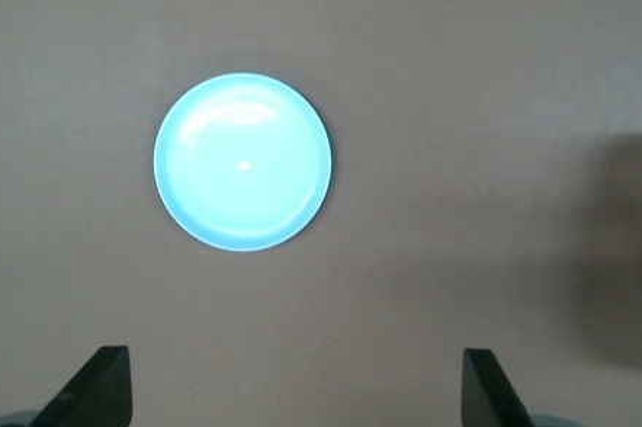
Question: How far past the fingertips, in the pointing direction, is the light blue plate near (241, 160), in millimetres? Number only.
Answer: 439

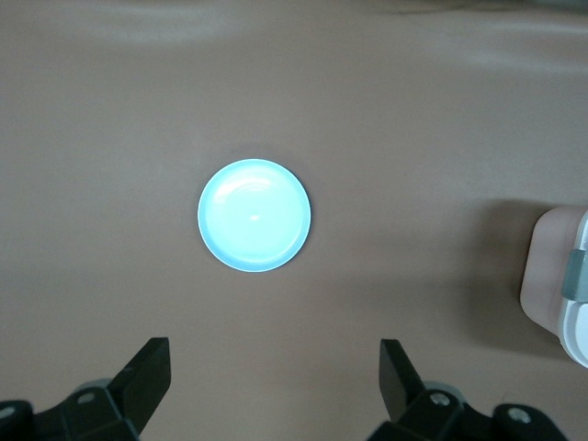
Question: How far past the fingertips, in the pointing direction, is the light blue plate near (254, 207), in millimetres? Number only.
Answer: 437

